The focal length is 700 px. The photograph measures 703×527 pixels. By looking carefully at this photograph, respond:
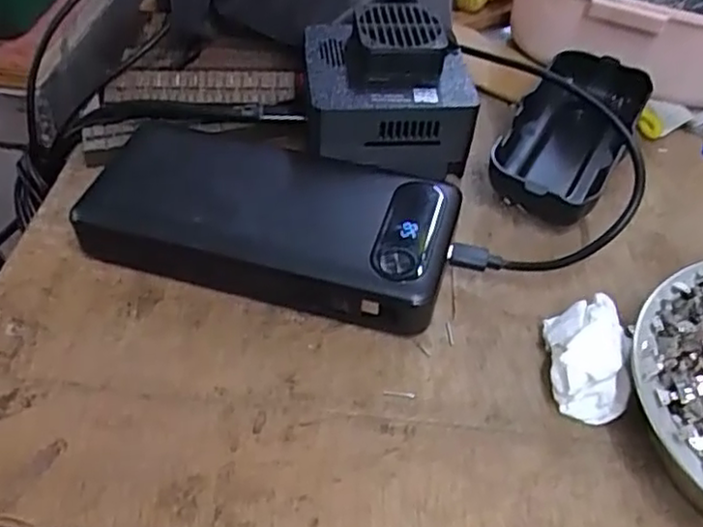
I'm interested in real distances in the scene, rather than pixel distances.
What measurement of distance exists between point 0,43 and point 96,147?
0.193 metres

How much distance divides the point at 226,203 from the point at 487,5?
23.3cm

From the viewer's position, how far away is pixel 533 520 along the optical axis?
0.761ft

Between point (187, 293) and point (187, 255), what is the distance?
18 mm

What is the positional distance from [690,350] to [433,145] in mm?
140

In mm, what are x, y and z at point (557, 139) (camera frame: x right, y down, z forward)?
(104, -62, 354)

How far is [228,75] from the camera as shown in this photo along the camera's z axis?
37.0 cm

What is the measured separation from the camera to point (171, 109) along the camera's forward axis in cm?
33.6

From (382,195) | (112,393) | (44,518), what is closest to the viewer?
(44,518)

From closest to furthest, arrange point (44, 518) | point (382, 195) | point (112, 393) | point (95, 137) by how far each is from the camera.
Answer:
point (44, 518) → point (112, 393) → point (382, 195) → point (95, 137)

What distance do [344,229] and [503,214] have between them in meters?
0.089

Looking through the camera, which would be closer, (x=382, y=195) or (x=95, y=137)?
(x=382, y=195)

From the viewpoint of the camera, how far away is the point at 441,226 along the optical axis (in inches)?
11.47

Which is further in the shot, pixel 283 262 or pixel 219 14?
pixel 219 14

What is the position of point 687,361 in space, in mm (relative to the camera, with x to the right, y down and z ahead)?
(116, 34, 244)

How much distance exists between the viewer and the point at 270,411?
0.256 meters

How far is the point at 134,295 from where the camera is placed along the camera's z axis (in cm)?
29.1

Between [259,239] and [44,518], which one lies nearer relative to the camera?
[44,518]

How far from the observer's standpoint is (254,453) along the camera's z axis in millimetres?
246

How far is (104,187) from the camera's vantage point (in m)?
0.312

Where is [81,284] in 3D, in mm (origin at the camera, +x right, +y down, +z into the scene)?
(-114, 9, 297)

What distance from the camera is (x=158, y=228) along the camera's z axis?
0.286 meters

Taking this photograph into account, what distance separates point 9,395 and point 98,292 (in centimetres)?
5.4
